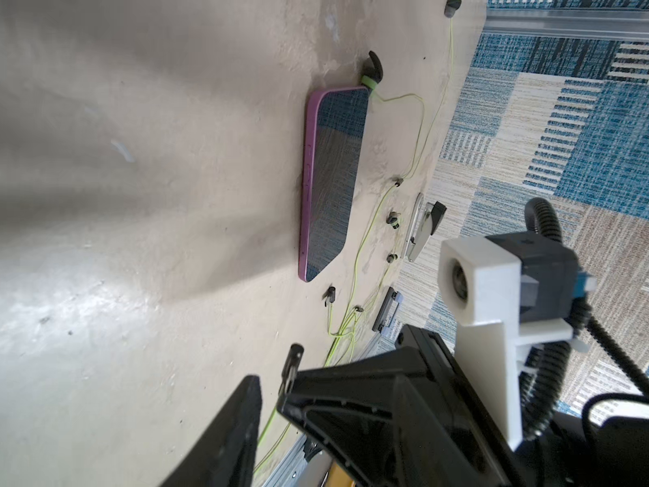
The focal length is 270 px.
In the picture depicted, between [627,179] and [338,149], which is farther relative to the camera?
[627,179]

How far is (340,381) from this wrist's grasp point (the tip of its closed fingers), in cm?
5.7

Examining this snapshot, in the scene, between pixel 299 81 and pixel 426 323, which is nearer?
pixel 299 81

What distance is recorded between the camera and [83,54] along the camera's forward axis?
77mm

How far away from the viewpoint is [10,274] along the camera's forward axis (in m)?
0.081

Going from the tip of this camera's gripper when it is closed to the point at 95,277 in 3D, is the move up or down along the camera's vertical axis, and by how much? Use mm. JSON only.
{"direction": "up", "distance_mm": 37}

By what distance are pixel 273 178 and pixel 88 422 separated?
13.3 centimetres

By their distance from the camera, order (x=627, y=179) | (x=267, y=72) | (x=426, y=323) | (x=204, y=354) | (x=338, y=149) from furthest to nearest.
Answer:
1. (x=426, y=323)
2. (x=627, y=179)
3. (x=338, y=149)
4. (x=204, y=354)
5. (x=267, y=72)

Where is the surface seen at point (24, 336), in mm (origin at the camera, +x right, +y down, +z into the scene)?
(-95, 28, 90)

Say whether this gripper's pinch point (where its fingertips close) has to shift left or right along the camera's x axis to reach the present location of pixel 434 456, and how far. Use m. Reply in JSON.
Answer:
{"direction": "right", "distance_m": 0.023}

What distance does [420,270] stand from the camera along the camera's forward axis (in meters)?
0.701

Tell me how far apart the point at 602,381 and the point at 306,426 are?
0.742 meters

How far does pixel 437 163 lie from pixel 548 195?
236mm

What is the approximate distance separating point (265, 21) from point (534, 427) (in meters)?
0.215

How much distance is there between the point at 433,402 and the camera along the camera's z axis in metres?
0.137

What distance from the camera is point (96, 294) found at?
10.3cm

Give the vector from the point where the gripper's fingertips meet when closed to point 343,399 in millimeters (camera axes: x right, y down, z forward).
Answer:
(7, 27, 45)

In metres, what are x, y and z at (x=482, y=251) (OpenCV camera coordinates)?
(0.071, 0.003, 0.120)

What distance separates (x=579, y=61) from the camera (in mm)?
498

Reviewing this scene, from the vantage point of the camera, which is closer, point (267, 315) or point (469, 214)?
point (267, 315)

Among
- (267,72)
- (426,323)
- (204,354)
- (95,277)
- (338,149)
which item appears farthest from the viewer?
(426,323)

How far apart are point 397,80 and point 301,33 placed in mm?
148

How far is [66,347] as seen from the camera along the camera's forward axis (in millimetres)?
101

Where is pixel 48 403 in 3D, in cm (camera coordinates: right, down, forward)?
(-10.0, 5.4, 10.3)

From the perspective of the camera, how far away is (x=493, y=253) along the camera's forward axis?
0.118m

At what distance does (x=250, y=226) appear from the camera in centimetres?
15.7

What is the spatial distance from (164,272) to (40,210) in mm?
47
